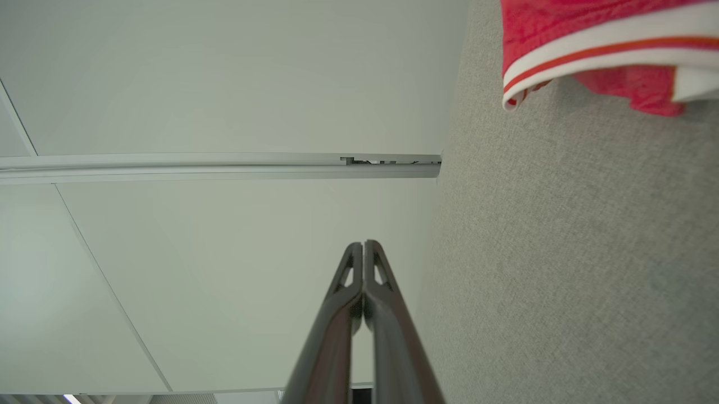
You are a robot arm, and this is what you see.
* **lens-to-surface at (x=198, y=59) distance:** 20.8 inches
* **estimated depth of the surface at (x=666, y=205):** 4.4 inches
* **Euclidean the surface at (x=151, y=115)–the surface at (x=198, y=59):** 6.1 inches
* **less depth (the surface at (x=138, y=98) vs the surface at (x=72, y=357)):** the surface at (x=138, y=98)
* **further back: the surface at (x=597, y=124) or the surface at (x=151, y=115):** the surface at (x=151, y=115)
